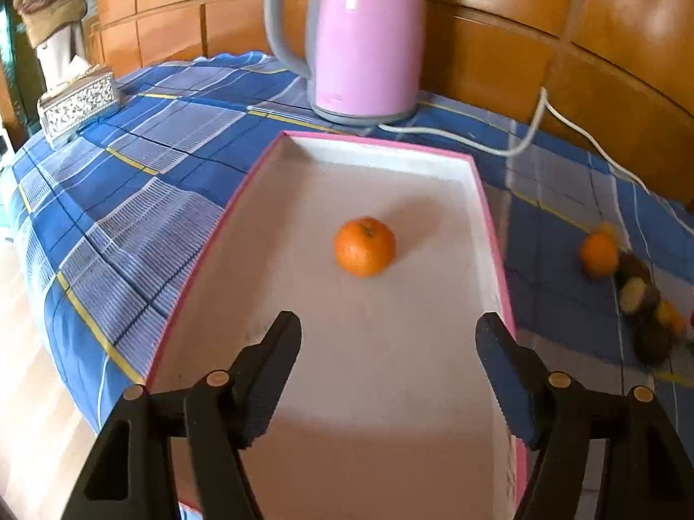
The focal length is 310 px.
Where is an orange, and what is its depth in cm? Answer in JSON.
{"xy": [365, 241], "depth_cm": 19.0}
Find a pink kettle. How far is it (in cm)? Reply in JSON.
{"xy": [365, 8], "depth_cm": 26.9}
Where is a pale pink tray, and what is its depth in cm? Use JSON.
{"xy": [388, 436], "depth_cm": 14.0}
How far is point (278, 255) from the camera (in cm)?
21.4
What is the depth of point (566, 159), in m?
0.400
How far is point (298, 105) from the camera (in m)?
0.397
